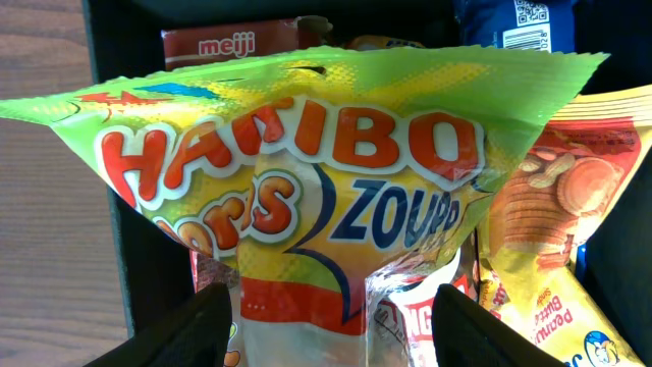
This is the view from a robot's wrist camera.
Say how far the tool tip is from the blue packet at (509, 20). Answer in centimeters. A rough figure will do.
The blue packet at (509, 20) is 12 cm away.
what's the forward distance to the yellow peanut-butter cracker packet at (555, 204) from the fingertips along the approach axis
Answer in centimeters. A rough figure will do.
Approximately 2 cm.
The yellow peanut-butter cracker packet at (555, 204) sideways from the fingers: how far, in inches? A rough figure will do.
3 in to the right, approximately.
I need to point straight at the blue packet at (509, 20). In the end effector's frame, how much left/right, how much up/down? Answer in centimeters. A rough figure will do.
It's 7 cm to the right and 7 cm up in the gripper's frame.
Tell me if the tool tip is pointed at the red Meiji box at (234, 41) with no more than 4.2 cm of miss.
no
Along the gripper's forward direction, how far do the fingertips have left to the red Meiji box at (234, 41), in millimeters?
Still 66 mm.
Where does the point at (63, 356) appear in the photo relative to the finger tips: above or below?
In the photo, the point at (63, 356) is below the finger tips.
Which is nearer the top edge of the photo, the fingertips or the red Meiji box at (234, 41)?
The red Meiji box at (234, 41) is closer to the top edge than the fingertips.
